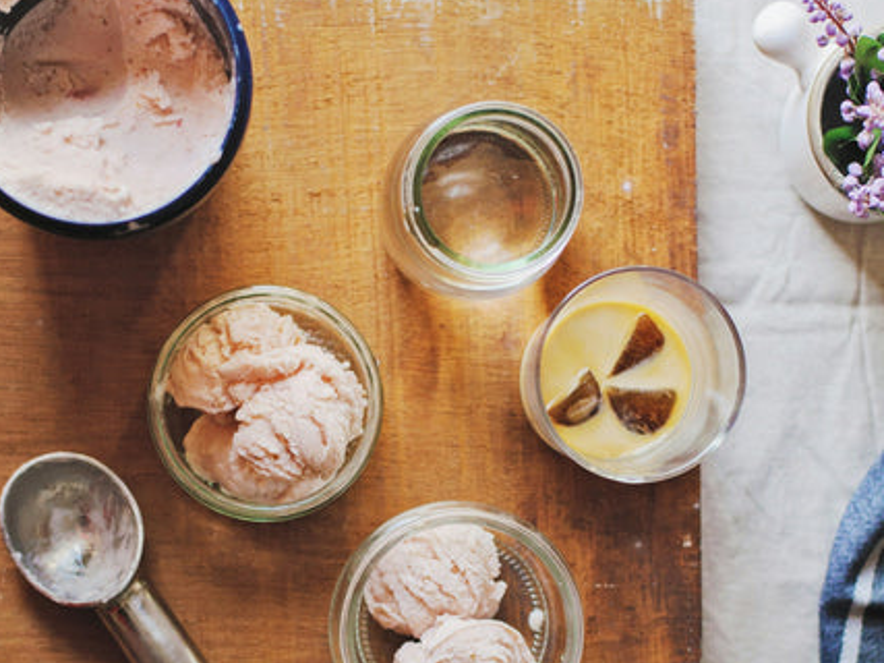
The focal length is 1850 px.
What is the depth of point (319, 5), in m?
0.625
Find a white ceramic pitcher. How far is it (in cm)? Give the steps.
Location: (804, 106)
Opposite edges: (783, 3), (837, 220)
Apparent span = sqrt((837 - 783)^2 + (220 - 3)^2) = 224 px
Physical span ≈ 7.8 cm
Depth = focal length * physical span / apparent span = 1850 * 7.8 / 224 = 64.4 cm
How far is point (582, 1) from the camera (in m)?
0.629
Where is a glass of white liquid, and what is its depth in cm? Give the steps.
Location: (634, 373)
Opposite edges: (526, 413), (740, 338)
Apparent span = sqrt((740 - 526)^2 + (413 - 338)^2) = 227 px
Physical span ≈ 7.6 cm
Depth = focal length * physical span / apparent span = 1850 * 7.6 / 227 = 61.9 cm
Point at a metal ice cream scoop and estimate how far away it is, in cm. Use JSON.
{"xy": [102, 577], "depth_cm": 61.4}
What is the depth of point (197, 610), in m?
0.626
